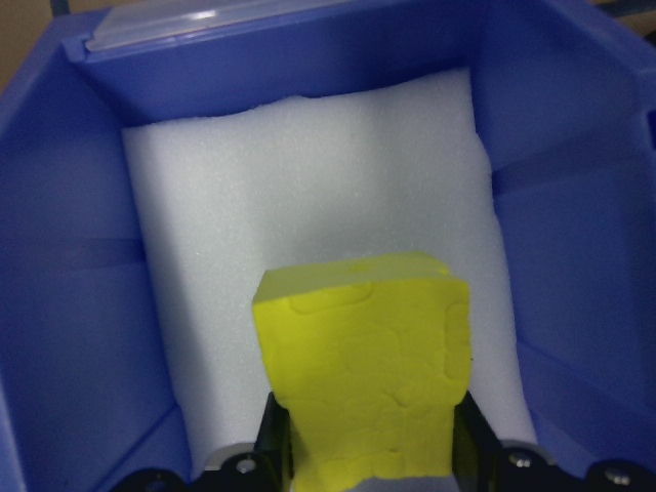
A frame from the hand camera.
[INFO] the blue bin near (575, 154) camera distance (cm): 15.4
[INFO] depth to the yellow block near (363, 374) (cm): 13.2
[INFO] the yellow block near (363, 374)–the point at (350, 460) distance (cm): 2.9
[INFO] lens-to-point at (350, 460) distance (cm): 14.0
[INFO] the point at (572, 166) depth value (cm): 15.7
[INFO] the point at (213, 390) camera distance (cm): 22.8
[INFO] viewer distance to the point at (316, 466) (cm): 13.9
